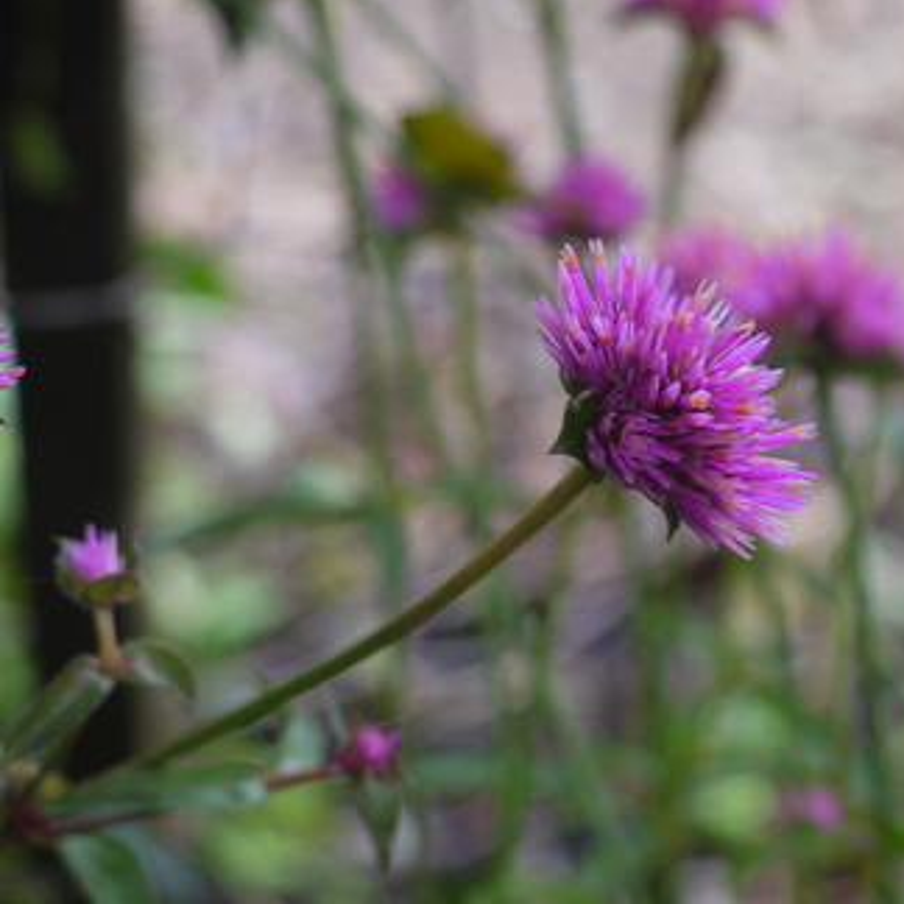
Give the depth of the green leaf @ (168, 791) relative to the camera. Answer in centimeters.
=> ~15.7 centimeters
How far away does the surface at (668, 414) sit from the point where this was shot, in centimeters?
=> ~14.9 centimeters
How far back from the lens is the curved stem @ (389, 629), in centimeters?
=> ~14.3 centimeters
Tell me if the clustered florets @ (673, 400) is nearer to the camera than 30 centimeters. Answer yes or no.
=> yes
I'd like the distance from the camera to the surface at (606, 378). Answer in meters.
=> ~0.148 meters
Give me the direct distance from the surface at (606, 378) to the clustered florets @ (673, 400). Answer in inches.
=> ~0.2 inches
